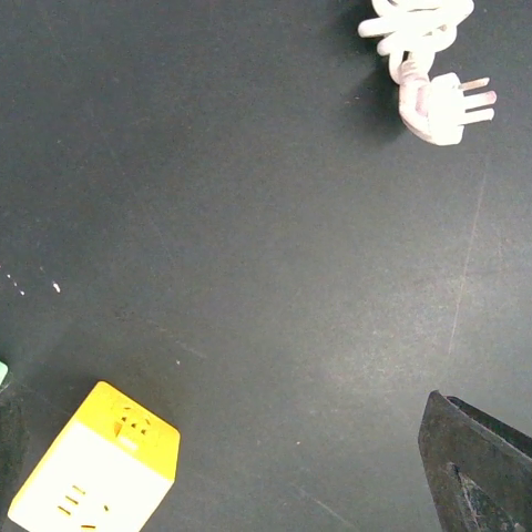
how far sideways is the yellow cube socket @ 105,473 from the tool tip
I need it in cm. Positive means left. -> 5.7
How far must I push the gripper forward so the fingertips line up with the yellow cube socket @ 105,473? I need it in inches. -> 2.8
